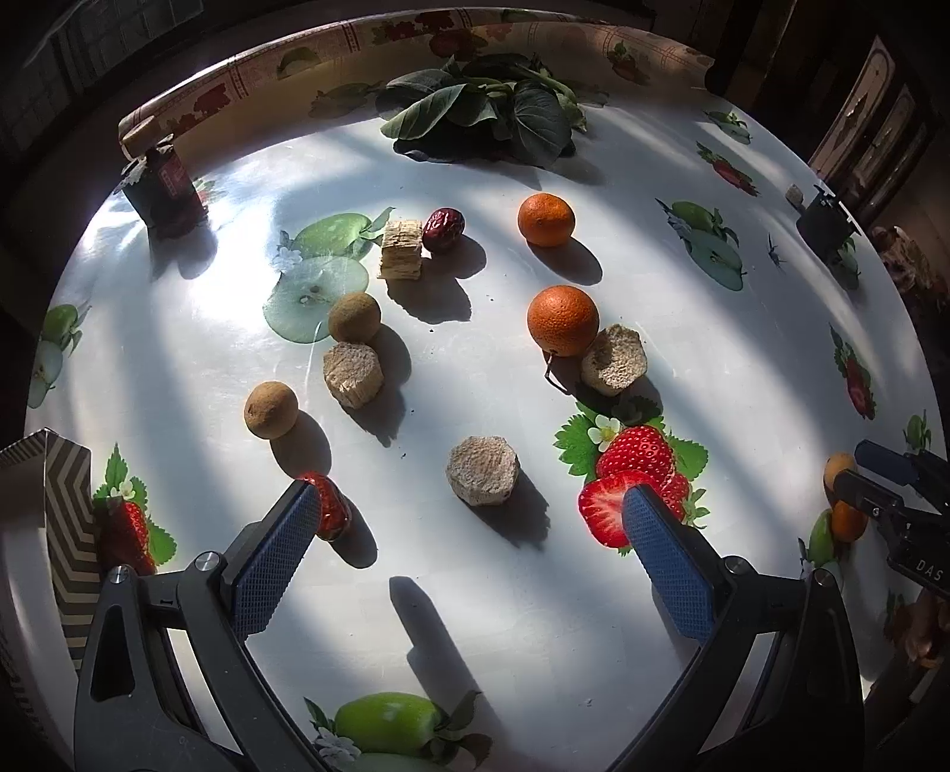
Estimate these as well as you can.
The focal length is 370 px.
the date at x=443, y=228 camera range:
17.5 centimeters
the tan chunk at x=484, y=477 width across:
2.8 centimeters
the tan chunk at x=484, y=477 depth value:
12.9 centimeters
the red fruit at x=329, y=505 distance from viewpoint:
12.5 centimeters
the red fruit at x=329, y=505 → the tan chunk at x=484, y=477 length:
5.9 centimeters
